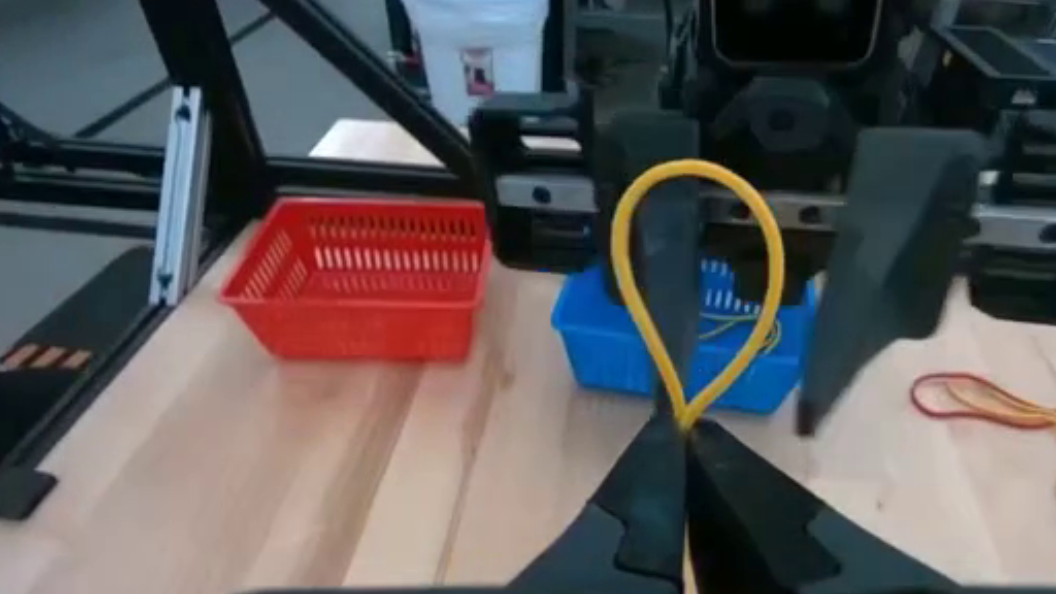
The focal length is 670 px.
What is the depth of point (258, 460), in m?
0.365
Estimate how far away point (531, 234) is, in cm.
22.5
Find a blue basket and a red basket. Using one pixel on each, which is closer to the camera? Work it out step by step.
Blue basket: pixel (766, 382), depth ≈ 38.2 cm
Red basket: pixel (357, 279), depth ≈ 48.1 cm
Depths: 38.2 < 48.1
Closer: blue basket
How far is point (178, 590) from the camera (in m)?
0.309
